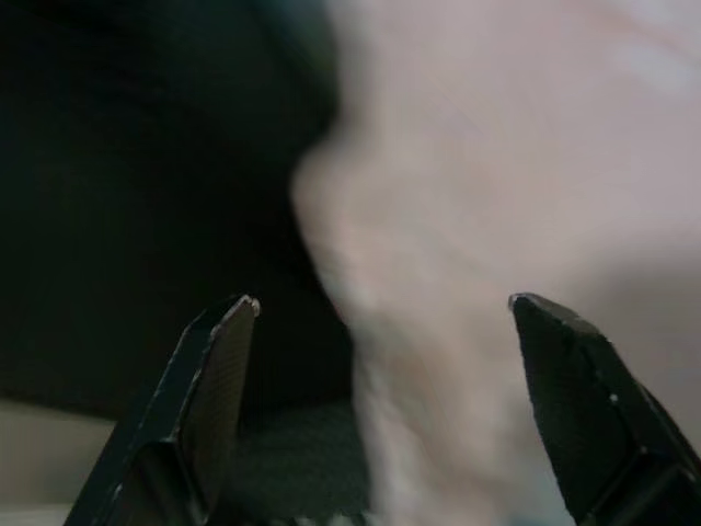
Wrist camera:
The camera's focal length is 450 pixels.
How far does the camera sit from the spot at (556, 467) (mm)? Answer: Around 88 mm.
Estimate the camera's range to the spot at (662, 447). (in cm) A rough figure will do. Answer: Around 6 cm.
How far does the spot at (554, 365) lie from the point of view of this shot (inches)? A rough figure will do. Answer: Around 3 in.
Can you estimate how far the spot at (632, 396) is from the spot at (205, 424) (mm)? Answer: Around 71 mm.
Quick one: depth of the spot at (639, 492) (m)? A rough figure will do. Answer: Around 0.07 m.
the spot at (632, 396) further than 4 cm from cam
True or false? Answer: True.
